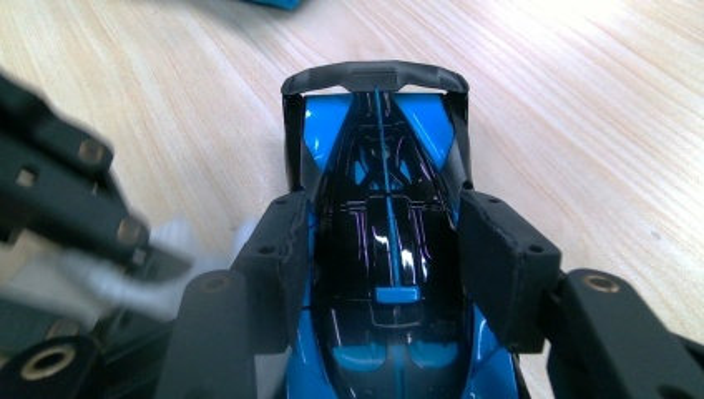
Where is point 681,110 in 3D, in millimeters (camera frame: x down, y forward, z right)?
(-42, 171, 158)

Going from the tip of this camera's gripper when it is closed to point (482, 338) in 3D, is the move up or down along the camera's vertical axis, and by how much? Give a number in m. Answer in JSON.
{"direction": "down", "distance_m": 0.026}

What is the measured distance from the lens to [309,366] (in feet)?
0.271

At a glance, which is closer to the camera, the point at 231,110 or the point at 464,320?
the point at 464,320

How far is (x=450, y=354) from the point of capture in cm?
8.3

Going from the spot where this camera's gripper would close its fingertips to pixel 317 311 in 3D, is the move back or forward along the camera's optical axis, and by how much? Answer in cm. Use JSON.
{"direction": "back", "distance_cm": 2.5}

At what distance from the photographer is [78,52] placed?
0.189m

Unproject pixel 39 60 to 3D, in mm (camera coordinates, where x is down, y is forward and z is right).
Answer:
(-72, 186, -162)

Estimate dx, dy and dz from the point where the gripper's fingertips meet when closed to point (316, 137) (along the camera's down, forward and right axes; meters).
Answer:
(-0.026, 0.001, -0.020)

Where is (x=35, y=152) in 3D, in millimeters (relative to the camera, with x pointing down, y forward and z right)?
(-12, 88, -78)

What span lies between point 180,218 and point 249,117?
0.056 m

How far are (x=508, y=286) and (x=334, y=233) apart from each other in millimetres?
42

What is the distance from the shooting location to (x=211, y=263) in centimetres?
13.1

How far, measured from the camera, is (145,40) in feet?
0.635

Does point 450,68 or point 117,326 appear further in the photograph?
point 450,68

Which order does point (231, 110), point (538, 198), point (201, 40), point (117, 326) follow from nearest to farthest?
1. point (117, 326)
2. point (538, 198)
3. point (231, 110)
4. point (201, 40)

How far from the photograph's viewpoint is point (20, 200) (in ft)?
0.272

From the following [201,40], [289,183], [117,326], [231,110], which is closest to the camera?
[117,326]

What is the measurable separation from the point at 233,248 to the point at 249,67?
99 millimetres

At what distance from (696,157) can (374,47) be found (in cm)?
15.7

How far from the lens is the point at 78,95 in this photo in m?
0.174

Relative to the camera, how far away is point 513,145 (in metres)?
0.161

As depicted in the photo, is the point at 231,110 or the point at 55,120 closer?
the point at 55,120

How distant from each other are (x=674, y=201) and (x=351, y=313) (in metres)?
0.149

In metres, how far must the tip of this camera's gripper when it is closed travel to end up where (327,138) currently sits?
0.030

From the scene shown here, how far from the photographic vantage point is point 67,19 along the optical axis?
0.202 metres

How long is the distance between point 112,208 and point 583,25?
0.242m
